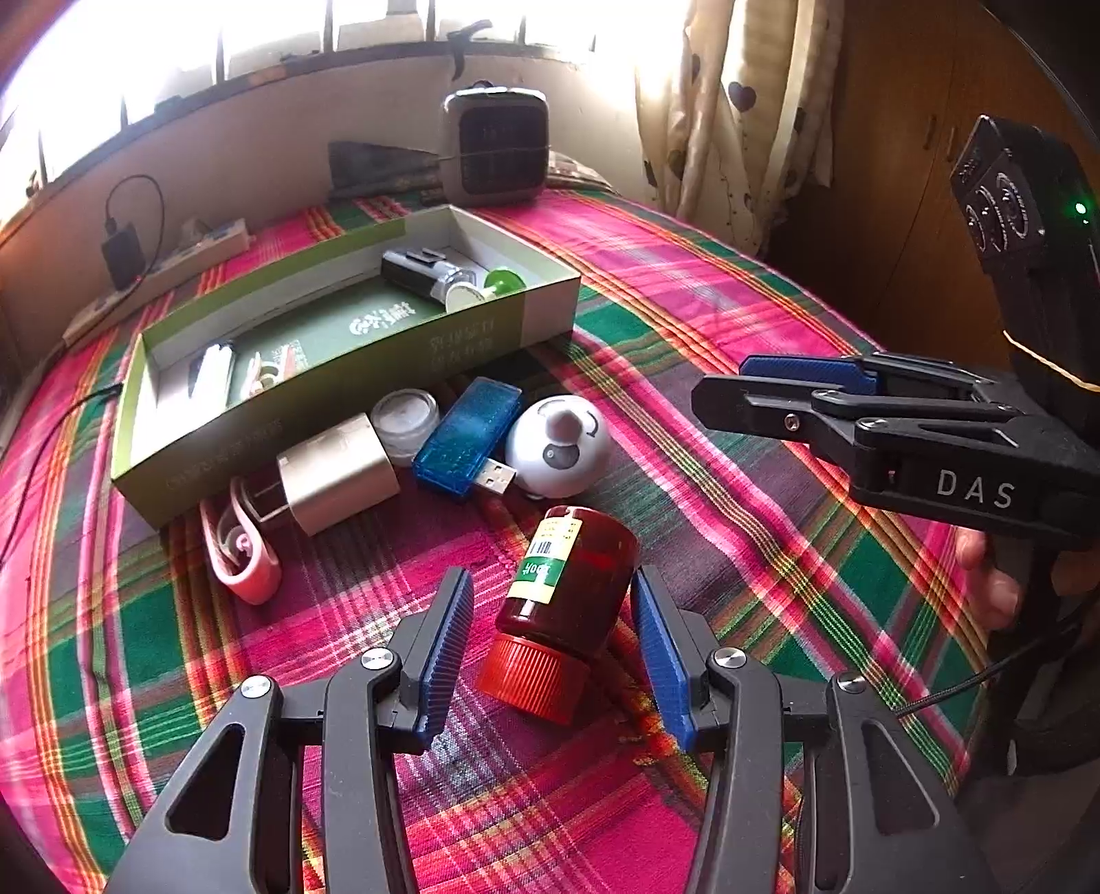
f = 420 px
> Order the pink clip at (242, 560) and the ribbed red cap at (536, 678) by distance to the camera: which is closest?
The ribbed red cap is nearer.
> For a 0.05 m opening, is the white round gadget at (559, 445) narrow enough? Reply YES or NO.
YES.
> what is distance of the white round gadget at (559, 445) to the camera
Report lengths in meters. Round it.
0.15 m or so.
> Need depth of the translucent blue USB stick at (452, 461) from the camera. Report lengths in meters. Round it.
I'd say 0.15 m.
